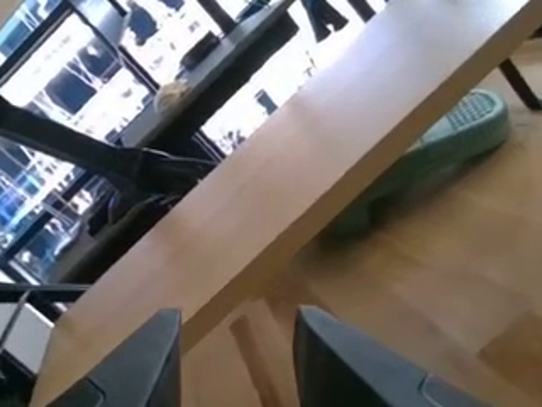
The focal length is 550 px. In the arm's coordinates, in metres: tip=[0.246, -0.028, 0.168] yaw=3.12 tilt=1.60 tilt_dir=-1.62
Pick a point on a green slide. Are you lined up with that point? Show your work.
Green slide: pixel (470, 133)
Going straight down, the gripper lands: below the image
Offset right in the image: about 0.151 m
Offset up in the image: about 0.345 m
Image right, in the arm's axes = (cos(yaw), sin(yaw)) = (cos(3.12), sin(3.12)) = (-1.000, 0.022)
Image up, in the arm's axes = (-sin(yaw), cos(yaw)) = (-0.022, -1.000)
Move = offset right * image right + offset up * image up = 0.151 * (-1.000, 0.022) + 0.345 * (-0.022, -1.000) = (-0.159, -0.342) m
New position = tip + move = (0.246, -0.028) + (-0.159, -0.342) = (0.087, -0.370) m
Length of the move = sqrt((-0.159)^2 + (-0.342)^2) = 0.377 m
Lined up (within 0.02 m)? 0.377 >= 0.02, so no
